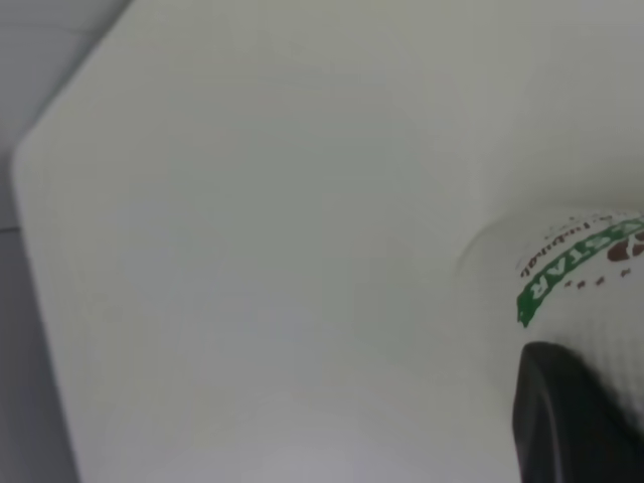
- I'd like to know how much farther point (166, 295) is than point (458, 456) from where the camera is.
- Around 15.0cm deeper.
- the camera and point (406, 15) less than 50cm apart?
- Yes.
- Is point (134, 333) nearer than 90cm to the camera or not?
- Yes.
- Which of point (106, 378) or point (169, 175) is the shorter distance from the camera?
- Pretty sure it's point (169, 175).
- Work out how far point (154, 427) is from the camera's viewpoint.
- 48.7cm or so.
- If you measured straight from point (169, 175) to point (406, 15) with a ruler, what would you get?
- Around 21.2cm.
